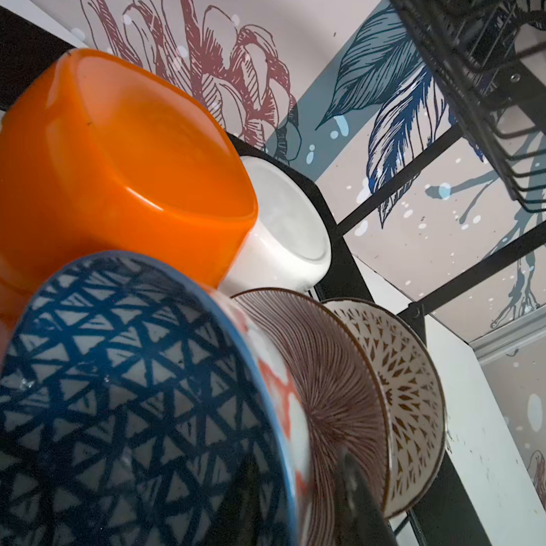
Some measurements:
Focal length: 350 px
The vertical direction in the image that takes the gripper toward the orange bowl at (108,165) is up.
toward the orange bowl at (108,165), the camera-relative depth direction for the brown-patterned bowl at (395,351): closer
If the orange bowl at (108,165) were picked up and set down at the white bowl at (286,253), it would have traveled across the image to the right.
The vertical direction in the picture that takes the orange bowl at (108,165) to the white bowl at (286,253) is down.
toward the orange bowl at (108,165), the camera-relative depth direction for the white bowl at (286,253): closer
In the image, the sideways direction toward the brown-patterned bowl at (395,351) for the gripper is right.
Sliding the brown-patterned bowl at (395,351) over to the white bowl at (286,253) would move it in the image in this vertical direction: up.
